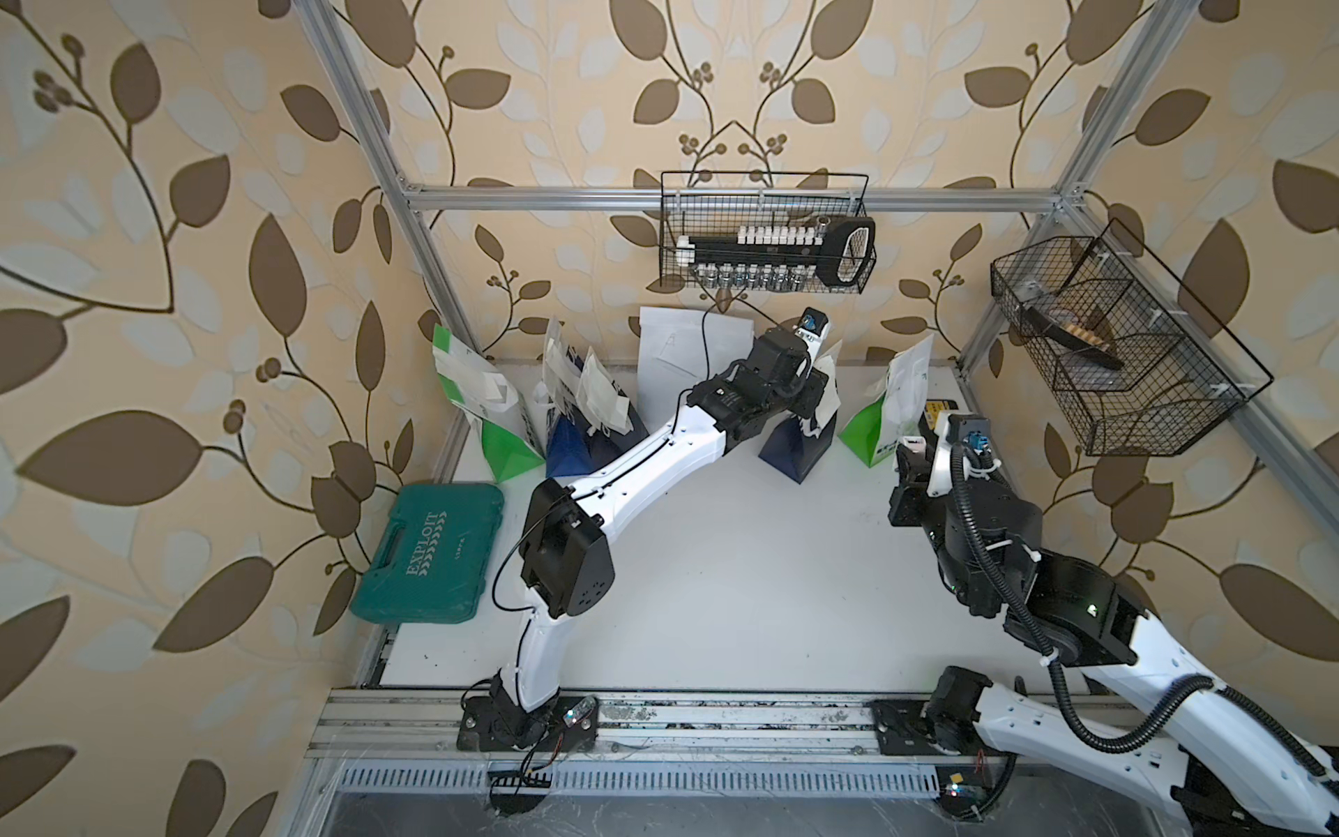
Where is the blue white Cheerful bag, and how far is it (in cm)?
(562, 362), 94.7 cm
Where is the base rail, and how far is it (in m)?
(646, 743), 0.740 m
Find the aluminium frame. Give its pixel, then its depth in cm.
(1073, 202), 89.8 cm
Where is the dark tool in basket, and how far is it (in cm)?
(1065, 326), 76.1 cm
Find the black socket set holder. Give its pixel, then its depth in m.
(835, 250), 0.848 m
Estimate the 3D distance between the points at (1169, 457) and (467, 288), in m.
1.243
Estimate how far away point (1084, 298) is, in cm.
85.8
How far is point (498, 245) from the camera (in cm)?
103.4
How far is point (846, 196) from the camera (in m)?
0.920
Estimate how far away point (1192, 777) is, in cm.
48.4
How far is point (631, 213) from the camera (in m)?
0.972
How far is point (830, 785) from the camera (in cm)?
71.0
